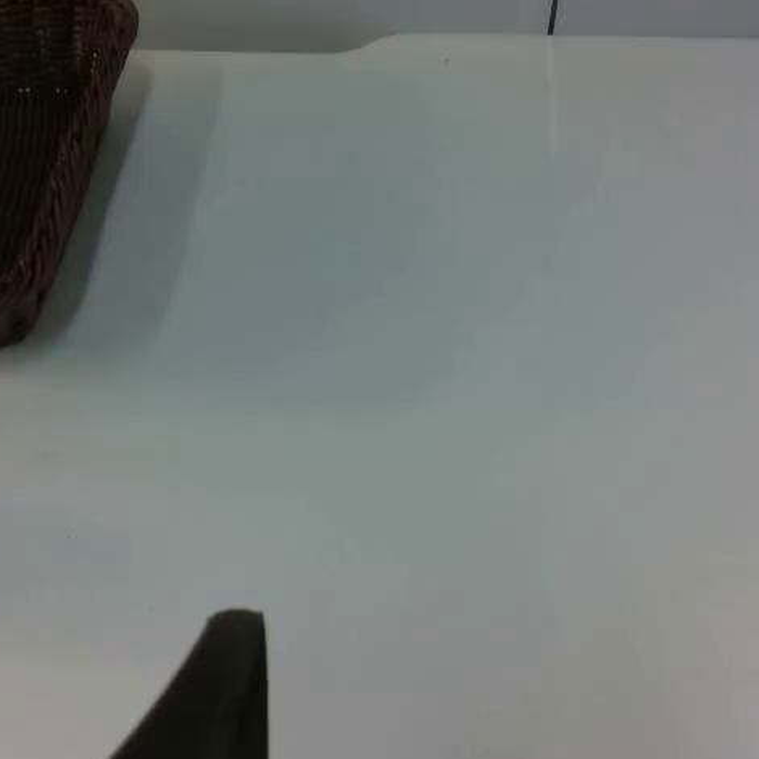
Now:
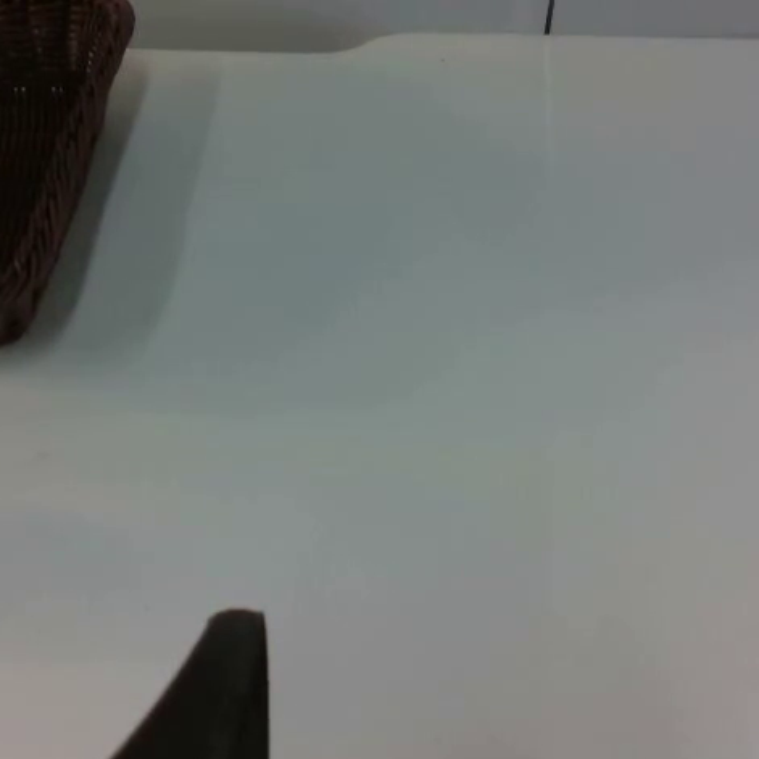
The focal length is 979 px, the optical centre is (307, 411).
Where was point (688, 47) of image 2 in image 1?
[692, 47]
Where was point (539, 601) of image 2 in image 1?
[542, 600]
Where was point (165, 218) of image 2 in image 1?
[169, 218]
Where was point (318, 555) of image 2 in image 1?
[321, 554]
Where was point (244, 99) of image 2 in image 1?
[247, 99]
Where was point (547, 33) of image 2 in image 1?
[550, 32]
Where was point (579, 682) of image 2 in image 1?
[582, 681]
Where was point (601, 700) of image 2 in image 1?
[605, 698]
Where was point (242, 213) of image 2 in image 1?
[246, 213]
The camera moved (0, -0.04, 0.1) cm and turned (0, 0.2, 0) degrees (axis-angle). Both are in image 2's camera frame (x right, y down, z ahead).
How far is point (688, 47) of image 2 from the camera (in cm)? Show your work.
In image 1: (692, 47)
Lens distortion: small
Corrected for the turn = (692, 47) rotated by (0, -0.2, 0) degrees = (688, 47)
Disparity in x = 688 − 688 = 0 px, too small to triangulate
Depth by eye ≈ 69.2 cm
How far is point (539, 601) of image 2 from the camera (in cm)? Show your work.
In image 1: (542, 600)
Lens distortion: small
Corrected for the turn = (542, 600) rotated by (0, -0.2, 0) degrees = (538, 600)
Disparity in x = 538 − 539 = -1 px, too small to triangulate
Depth by eye ≈ 41.9 cm
